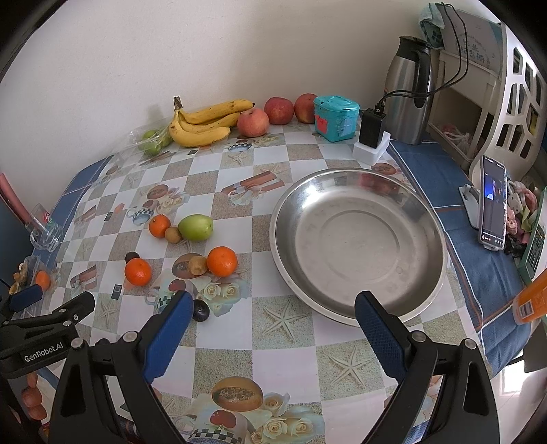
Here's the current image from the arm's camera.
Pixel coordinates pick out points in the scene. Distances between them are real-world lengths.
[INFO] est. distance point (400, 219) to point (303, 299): 7.8 inches
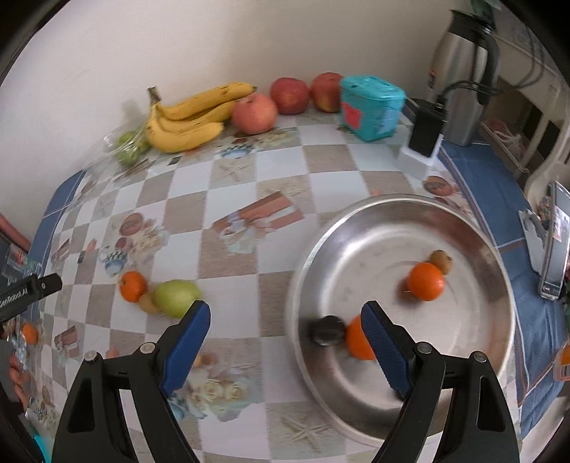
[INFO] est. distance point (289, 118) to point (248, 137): 3.4 inches
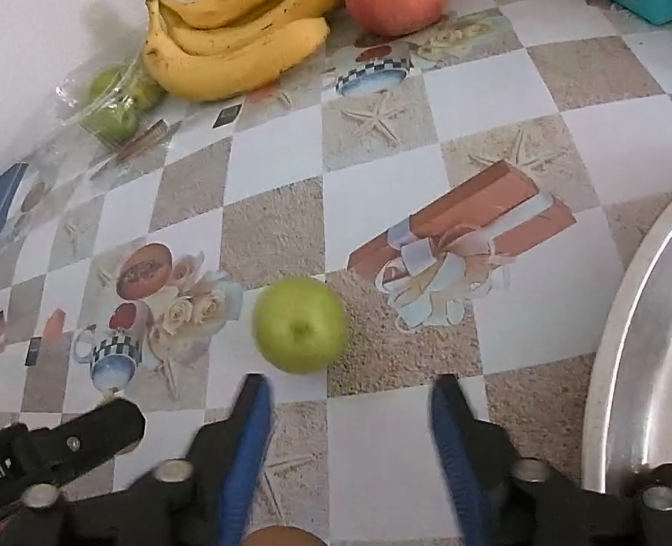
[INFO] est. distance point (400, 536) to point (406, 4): 11.5 inches
